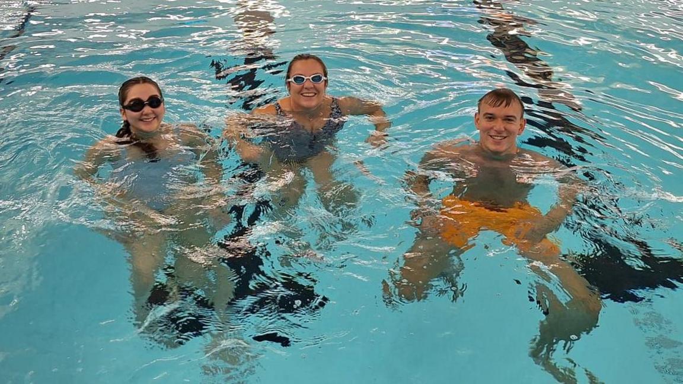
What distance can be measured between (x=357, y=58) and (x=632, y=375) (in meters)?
4.84

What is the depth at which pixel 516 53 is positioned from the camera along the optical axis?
7.57 meters

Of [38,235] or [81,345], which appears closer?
[81,345]

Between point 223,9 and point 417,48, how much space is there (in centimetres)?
350

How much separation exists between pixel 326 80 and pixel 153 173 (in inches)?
62.0

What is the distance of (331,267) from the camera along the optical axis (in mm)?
3736

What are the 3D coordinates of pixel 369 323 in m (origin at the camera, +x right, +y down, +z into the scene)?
(0.15, 0.71, 3.40)

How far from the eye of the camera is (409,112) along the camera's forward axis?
5.80 m

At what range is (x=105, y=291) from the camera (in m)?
3.67

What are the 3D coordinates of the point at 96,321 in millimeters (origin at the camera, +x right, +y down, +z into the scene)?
(-1350, 712, 3445)

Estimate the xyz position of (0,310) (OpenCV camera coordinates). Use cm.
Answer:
(-191, 66, 351)

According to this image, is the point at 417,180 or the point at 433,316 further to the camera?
the point at 417,180

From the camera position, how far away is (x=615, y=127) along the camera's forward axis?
5.54 metres

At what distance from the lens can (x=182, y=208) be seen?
4.11 meters

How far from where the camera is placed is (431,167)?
14.9ft

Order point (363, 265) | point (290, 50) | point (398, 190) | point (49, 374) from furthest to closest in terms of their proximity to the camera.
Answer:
point (290, 50), point (398, 190), point (363, 265), point (49, 374)

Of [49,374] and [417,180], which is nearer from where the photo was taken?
[49,374]

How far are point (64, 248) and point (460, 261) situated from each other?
2.49 metres

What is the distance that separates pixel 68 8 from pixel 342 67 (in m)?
4.71

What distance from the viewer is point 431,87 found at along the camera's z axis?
6.39 metres

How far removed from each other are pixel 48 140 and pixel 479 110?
3.44 meters

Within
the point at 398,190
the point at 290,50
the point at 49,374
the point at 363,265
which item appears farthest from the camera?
the point at 290,50

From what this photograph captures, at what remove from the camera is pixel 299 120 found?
5148 mm
